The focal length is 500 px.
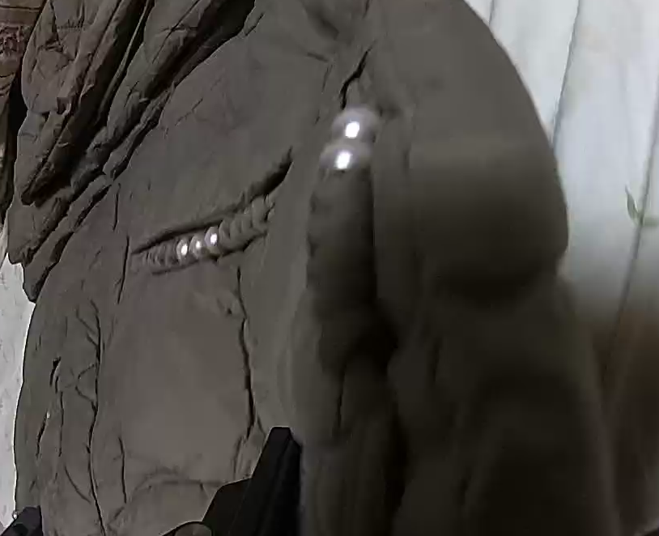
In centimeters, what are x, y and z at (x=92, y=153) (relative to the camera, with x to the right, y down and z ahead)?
(-20.7, -10.2, 39.1)

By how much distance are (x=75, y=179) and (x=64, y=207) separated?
3.9 centimetres

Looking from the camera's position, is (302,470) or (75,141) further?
(75,141)

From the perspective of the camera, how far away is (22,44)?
2.220 feet

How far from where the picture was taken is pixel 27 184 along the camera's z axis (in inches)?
17.11

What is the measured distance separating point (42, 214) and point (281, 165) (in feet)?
1.286

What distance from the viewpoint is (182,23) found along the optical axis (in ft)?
0.996

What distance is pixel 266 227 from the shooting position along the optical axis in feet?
0.594

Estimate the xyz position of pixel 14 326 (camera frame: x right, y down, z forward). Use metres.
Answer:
(-0.472, 0.076, 0.632)

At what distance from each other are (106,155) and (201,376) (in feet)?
0.885

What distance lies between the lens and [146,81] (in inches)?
12.99

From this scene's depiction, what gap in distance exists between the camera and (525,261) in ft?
0.217

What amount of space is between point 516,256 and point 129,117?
0.357 m

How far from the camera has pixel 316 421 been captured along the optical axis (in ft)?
0.297

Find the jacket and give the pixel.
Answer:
[191, 240]

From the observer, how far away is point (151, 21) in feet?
1.072
